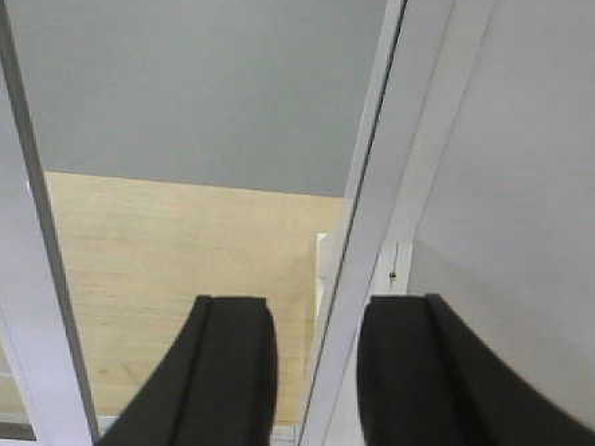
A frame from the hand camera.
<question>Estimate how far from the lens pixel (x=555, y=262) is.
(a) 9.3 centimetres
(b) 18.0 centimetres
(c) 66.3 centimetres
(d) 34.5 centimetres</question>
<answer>(c)</answer>
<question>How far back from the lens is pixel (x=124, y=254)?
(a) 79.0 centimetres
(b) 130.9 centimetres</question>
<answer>(b)</answer>
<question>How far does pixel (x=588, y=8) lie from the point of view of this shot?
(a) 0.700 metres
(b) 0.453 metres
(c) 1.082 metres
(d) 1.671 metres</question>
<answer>(b)</answer>
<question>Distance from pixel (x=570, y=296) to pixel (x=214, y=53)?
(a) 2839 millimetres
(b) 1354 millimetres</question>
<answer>(b)</answer>
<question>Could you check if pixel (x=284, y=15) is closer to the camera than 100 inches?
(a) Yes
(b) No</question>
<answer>(a)</answer>
